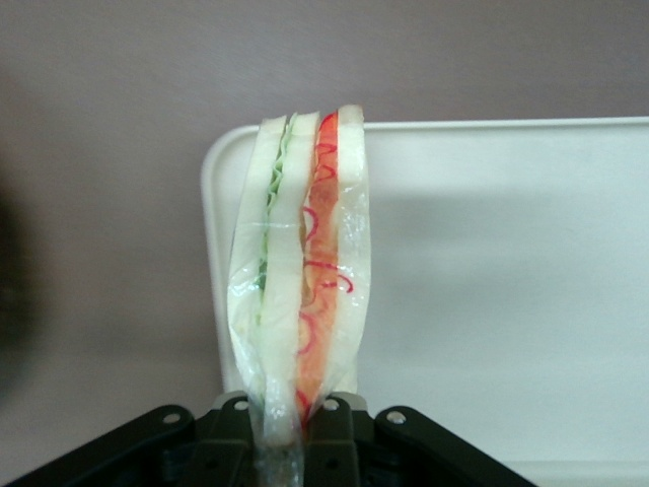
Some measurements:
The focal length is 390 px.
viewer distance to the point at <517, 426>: 28.9 centimetres
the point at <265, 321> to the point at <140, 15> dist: 20.4 centimetres
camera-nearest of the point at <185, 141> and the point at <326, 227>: the point at <326, 227>
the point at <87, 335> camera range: 27.6 centimetres
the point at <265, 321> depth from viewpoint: 12.2 centimetres
